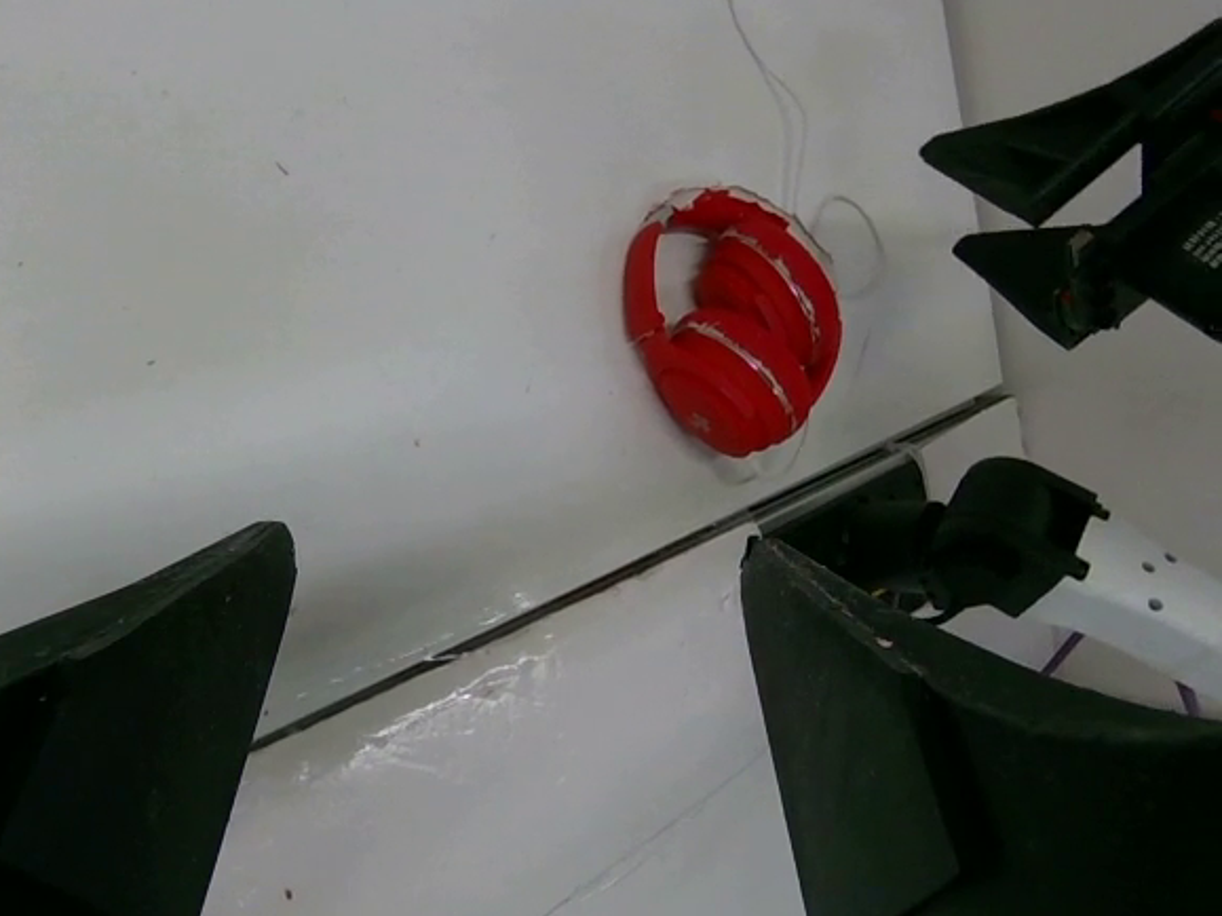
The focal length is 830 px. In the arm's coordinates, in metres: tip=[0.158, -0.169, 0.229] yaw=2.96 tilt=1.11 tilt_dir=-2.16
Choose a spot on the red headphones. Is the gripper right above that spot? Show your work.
Red headphones: at (741, 372)
Where the gripper would land: (179, 530)
Error right in the picture: about 0.256 m
Error up in the picture: about 0.084 m
Picture right, in the arm's axes = (cos(yaw), sin(yaw)) = (cos(2.96), sin(2.96)) = (-0.984, 0.181)
Picture up, in the arm's axes = (-sin(yaw), cos(yaw)) = (-0.181, -0.984)
Move = error right * picture right + error up * picture up = 0.256 * (-0.984, 0.181) + 0.084 * (-0.181, -0.984) = (-0.267, -0.036) m
New position = tip + move = (0.158, -0.169) + (-0.267, -0.036) = (-0.109, -0.205) m
Distance to move = sqrt((-0.267)^2 + (-0.036)^2) = 0.269 m
Lined up (within 0.02 m)? 0.269 >= 0.02, so no
